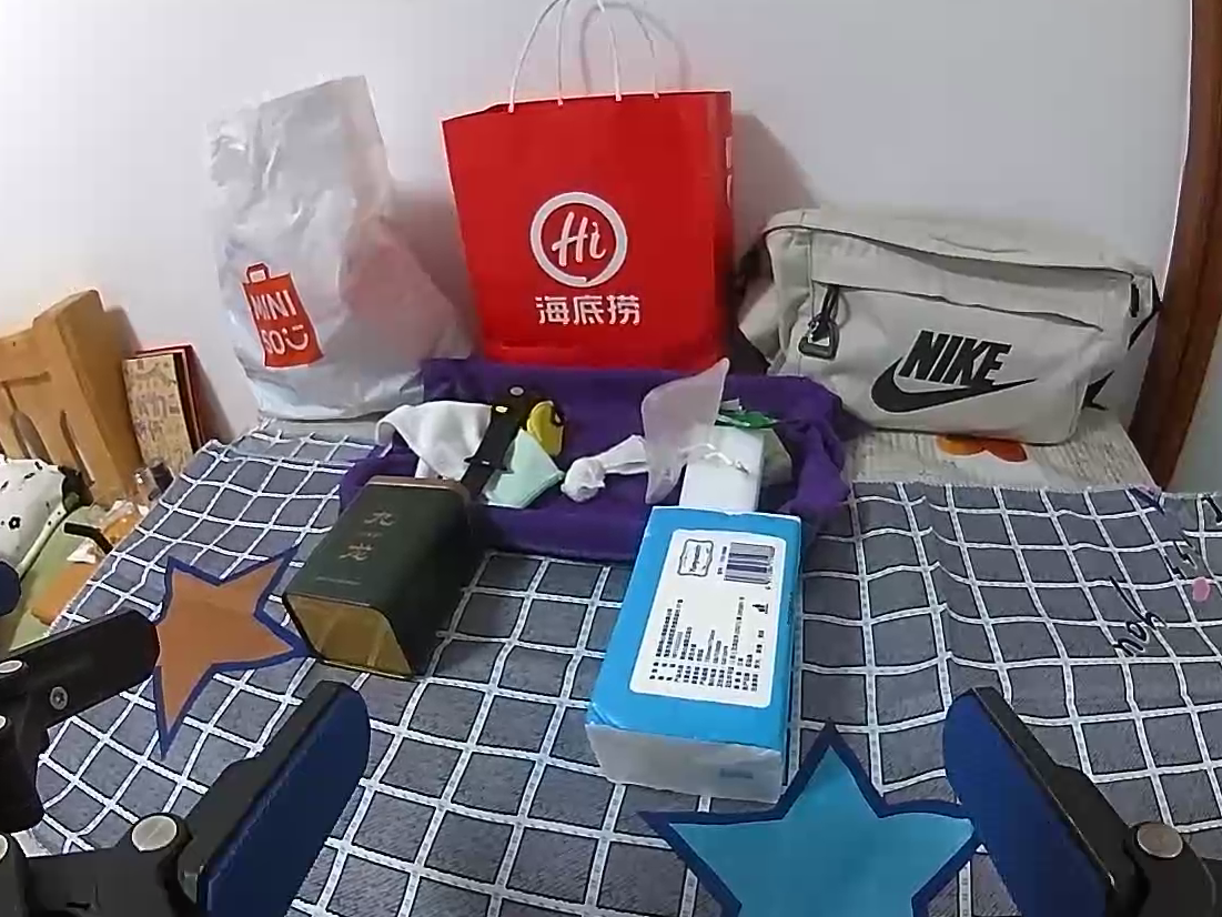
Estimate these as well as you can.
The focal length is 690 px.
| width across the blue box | 9.0 cm |
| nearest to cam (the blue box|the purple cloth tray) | the blue box |
